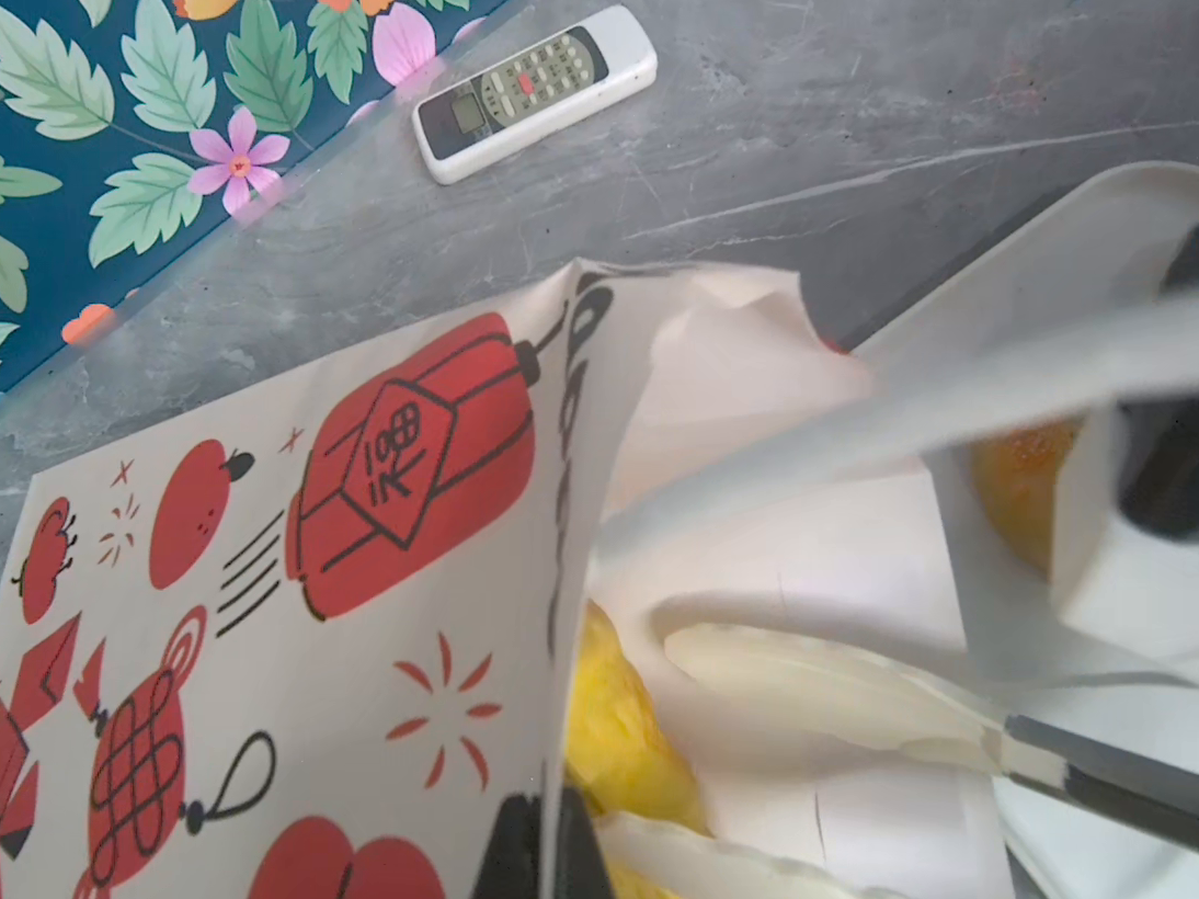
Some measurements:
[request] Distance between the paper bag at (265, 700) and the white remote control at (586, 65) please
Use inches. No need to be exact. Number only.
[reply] 14
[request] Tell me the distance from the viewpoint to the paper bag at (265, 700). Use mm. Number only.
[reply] 141
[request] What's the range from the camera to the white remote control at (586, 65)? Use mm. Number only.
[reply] 391
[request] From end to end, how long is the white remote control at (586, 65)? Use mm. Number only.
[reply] 133
